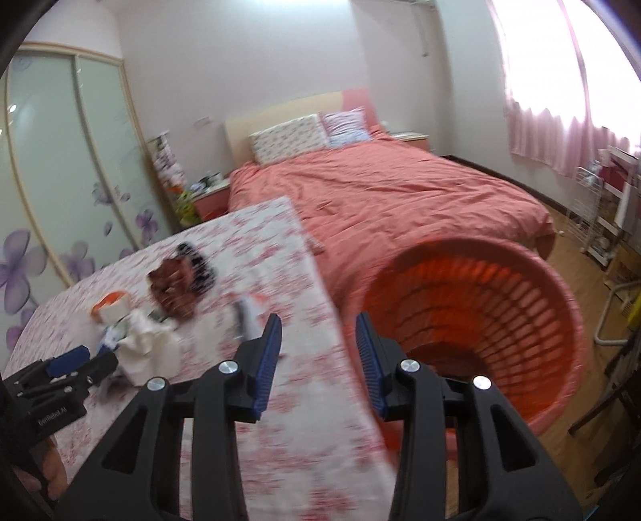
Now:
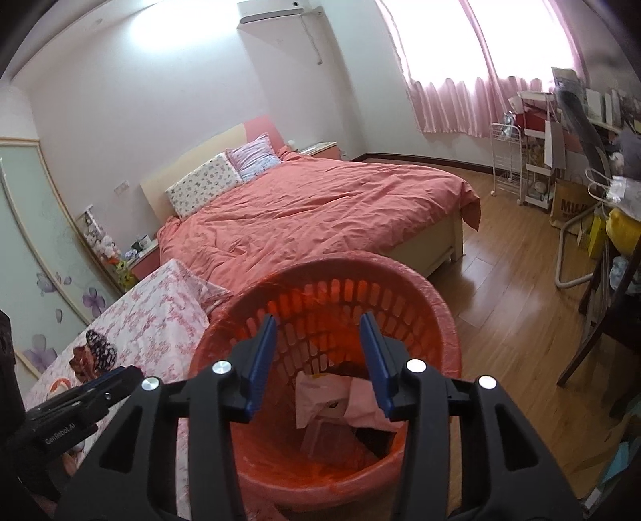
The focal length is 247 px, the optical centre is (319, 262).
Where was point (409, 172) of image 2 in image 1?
[502, 187]
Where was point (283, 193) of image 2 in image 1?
[375, 169]
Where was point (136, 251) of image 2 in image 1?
[204, 186]
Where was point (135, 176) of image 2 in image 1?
[220, 114]
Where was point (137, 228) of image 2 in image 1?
[210, 164]
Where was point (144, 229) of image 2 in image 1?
[216, 167]
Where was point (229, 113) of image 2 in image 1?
[329, 78]
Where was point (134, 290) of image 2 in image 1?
[233, 216]
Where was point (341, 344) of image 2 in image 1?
[451, 323]
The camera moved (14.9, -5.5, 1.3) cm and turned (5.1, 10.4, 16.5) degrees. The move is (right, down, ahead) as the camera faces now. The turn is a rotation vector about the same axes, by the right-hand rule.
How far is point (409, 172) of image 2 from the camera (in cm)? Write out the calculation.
In image 1: (502, 187)
Lens distortion: too large to triangulate
Depth ≈ 104.6 cm
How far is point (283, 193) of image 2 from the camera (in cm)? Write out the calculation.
In image 1: (375, 169)
Lens distortion: too large to triangulate
Depth ≈ 147.7 cm
